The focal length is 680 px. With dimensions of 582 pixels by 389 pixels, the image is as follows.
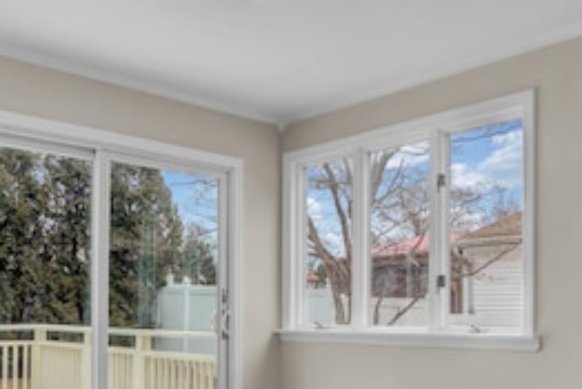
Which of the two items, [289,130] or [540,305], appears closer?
[540,305]

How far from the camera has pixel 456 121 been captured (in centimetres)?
385

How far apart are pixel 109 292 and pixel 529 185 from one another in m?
2.42

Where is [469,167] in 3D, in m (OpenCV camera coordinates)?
(1.00, -0.13, 3.80)

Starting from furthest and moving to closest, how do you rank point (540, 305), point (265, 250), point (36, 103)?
point (265, 250) > point (36, 103) > point (540, 305)

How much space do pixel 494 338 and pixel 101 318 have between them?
2206 millimetres

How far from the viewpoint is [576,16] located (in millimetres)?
3237

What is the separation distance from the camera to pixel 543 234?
332 centimetres

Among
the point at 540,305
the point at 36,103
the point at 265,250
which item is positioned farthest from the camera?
the point at 265,250

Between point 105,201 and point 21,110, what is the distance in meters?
0.65

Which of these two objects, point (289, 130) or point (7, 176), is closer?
point (7, 176)

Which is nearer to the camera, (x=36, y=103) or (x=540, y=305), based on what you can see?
(x=540, y=305)

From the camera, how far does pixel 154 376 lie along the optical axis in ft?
13.8

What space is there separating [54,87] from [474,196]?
237 cm

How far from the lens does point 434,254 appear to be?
383cm

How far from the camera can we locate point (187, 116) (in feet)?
14.8

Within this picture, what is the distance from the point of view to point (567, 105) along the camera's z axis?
3327mm

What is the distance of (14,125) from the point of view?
377cm

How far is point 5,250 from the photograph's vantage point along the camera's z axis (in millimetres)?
3708

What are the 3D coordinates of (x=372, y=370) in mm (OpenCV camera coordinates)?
(503, 1083, 4060)

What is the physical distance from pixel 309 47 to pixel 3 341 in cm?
223

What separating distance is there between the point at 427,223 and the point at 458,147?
46 centimetres

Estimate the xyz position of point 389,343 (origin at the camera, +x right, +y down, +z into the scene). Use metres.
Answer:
(0.59, 0.89, 3.95)
